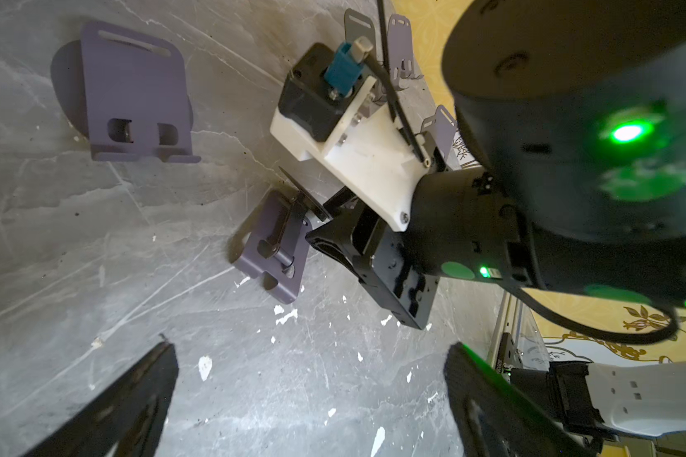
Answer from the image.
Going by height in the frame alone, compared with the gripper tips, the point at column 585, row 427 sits lower.
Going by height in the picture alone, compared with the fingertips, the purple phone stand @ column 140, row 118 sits higher.
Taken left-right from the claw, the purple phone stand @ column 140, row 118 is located 106 millimeters to the left.
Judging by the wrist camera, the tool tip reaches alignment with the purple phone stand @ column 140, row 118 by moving up.
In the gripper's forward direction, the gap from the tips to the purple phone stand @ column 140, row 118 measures 119 millimeters.
